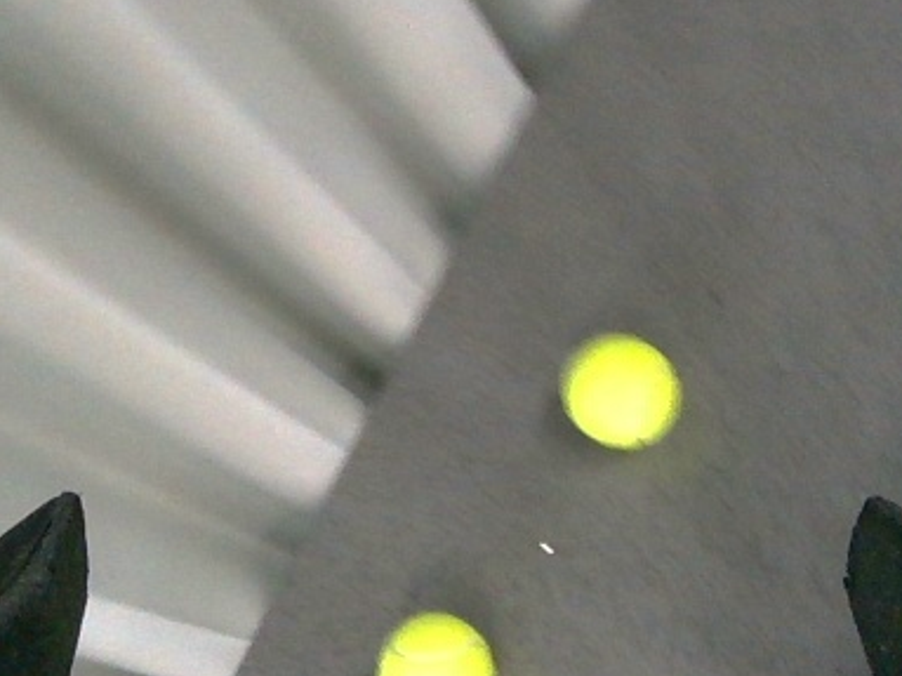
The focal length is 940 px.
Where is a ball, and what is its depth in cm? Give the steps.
Location: (436, 672)
Edges: (377, 674), (495, 674)
Apparent size = 495 - 377 = 118 px
Real size ≈ 6.8 cm
Depth = focal length × real size / apparent size = 940 × 6.8 / 118 = 54.2 cm
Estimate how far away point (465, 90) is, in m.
0.686
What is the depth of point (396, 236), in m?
0.697
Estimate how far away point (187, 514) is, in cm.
66.6
